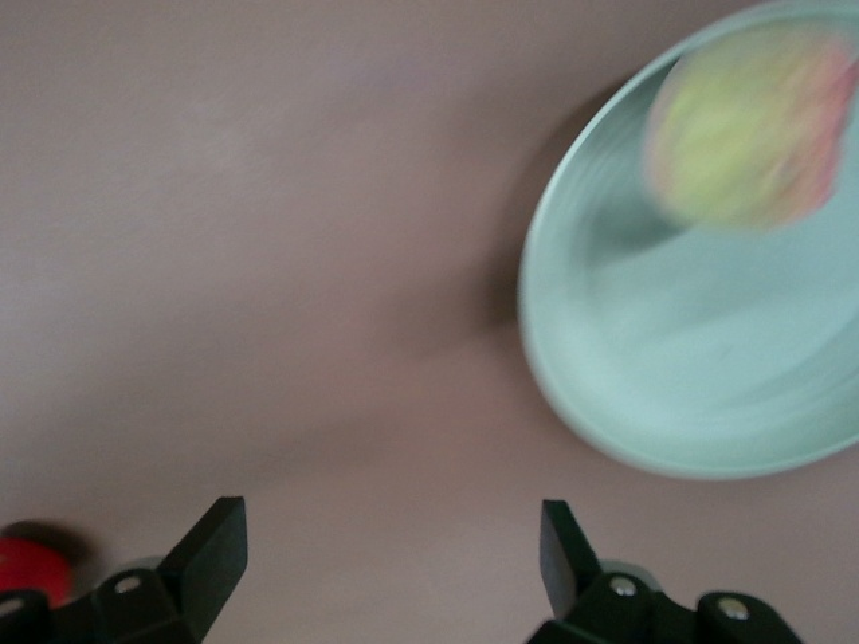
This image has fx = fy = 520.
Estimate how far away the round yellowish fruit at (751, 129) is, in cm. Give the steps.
True size ≈ 6.9 cm
Opposite edges: (751, 27), (751, 227)
Size in pixels = 227 - 27 = 200 px
Distance = focal length × true size / size in pixels = 520 × 6.9 / 200 = 17.9 cm
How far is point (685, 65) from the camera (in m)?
0.186
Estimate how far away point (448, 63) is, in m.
0.236
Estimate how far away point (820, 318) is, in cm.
27.0
